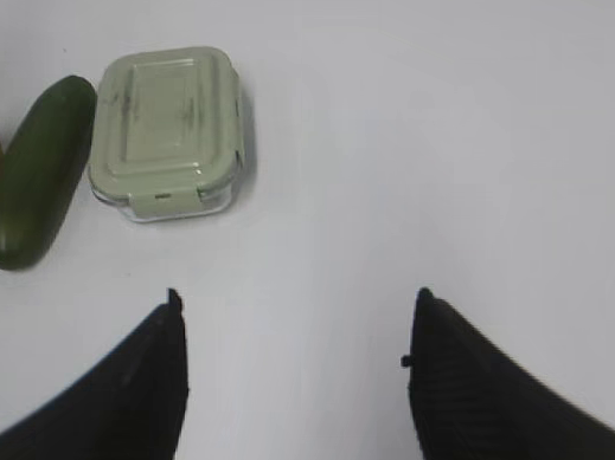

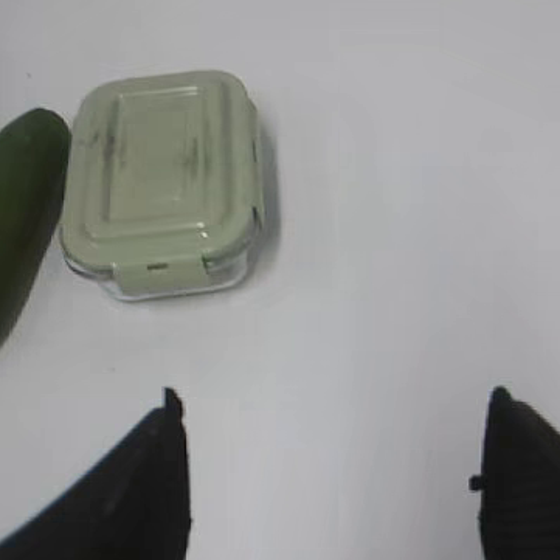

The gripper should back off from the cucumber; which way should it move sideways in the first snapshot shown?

right

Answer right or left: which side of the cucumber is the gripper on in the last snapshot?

right

